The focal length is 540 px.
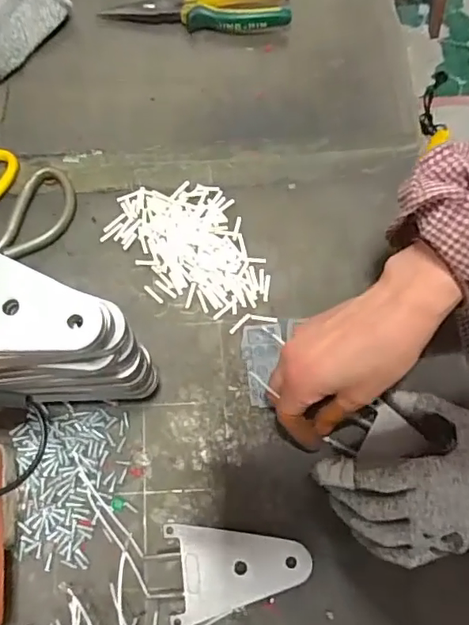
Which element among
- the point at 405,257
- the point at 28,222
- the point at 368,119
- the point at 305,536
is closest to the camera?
the point at 405,257

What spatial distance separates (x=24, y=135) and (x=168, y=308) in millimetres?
232

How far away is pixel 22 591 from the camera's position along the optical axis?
0.374m

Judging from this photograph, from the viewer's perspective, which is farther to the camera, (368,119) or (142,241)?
(368,119)

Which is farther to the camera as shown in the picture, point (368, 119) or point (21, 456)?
point (368, 119)

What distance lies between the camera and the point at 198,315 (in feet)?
1.488

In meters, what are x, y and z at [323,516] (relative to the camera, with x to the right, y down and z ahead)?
(0.064, 0.153, 0.404)

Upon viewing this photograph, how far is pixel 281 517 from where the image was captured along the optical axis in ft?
1.309

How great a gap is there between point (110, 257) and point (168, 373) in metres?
0.116

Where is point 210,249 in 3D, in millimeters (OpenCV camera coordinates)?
(-23, -54, 467)

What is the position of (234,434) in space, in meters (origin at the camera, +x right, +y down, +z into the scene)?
(-0.002, 0.096, 0.418)

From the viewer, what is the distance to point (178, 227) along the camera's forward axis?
47.2 cm

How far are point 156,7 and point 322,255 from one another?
31.6 cm

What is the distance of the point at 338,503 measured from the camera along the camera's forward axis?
38.4 centimetres

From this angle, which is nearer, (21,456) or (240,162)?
(21,456)

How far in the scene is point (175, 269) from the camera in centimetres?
46.3

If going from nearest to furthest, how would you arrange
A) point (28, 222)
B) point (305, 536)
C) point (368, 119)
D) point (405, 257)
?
point (405, 257) < point (305, 536) < point (28, 222) < point (368, 119)

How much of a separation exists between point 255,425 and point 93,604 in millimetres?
174

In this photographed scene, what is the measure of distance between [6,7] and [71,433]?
0.435 meters

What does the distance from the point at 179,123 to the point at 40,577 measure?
40.8 centimetres

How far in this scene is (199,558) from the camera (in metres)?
0.380

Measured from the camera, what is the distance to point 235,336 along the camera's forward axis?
1.474 ft

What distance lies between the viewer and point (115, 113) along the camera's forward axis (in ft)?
1.724
